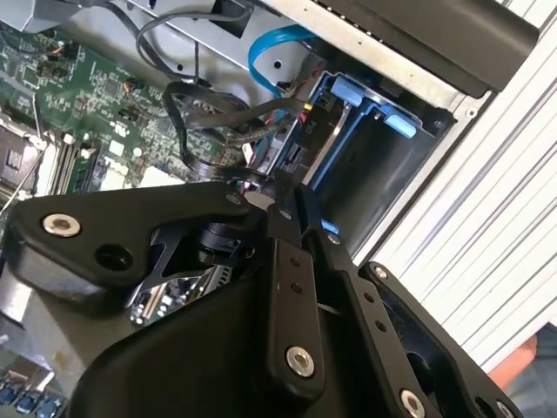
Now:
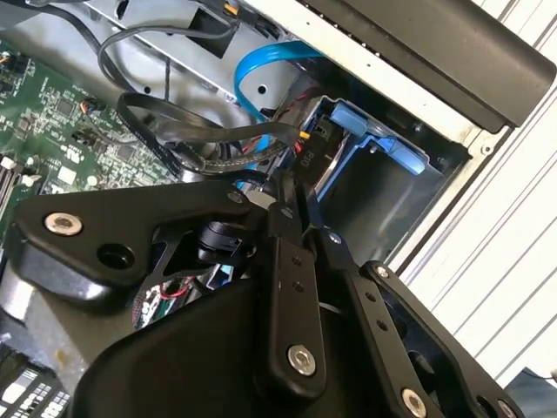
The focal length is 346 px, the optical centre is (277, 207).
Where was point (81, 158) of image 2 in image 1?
[127, 132]
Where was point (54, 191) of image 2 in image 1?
[106, 162]
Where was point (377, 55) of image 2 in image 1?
[368, 34]
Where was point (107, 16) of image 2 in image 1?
[141, 6]
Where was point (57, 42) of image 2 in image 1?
[101, 28]
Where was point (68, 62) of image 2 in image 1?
[111, 46]
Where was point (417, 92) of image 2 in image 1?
[404, 65]
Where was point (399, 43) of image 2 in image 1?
[386, 21]
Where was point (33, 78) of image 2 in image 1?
[84, 63]
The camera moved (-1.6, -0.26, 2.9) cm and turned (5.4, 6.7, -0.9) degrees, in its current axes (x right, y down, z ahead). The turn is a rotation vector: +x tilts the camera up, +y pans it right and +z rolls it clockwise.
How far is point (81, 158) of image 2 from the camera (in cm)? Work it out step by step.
Match in image 1: (127, 132)
Lens distortion: small
Without the rotation = (127, 132) rotated by (-5.4, -6.7, 0.9) degrees = (80, 159)
Disparity in x = 80 - 81 = -1 px, too small to triangulate
Depth ≈ 29.9 cm
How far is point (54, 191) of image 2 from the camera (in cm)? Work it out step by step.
Match in image 1: (106, 162)
Lens distortion: small
Without the rotation = (106, 162) rotated by (-5.4, -6.7, 0.9) degrees = (55, 190)
Disparity in x = 55 - 54 = 1 px, too small to triangulate
Depth ≈ 30.8 cm
